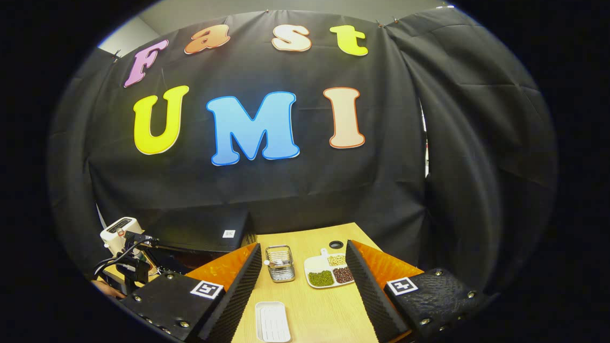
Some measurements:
**Please report the distance between the lens and the spot at pixel (300, 272). In meters, please. Just the number.**
0.441

**Camera distance of the spot at pixel (231, 64)? In meters, please. Just the number.**
0.538

**distance the spot at pixel (231, 64) and the spot at pixel (196, 275)
In meters, please. Just the number.**
0.783

**If you measured from the camera, would the spot at pixel (195, 176) or the spot at pixel (196, 275) be closer?**
spot at pixel (196, 275)

**does the camera sit more than 0.4 m from the spot at pixel (402, 113)
Answer yes or no.**
Yes.

